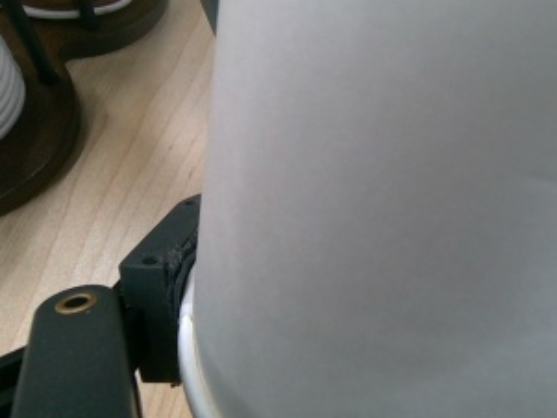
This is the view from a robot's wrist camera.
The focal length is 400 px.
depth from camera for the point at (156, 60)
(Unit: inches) Approx. 8.8in
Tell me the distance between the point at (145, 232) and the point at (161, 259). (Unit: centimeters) Approx. 11.1cm
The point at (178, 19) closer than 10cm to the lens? No
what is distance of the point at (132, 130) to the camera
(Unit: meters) Approx. 0.203m
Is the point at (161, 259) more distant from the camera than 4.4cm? Yes
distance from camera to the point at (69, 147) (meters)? Approx. 0.189m
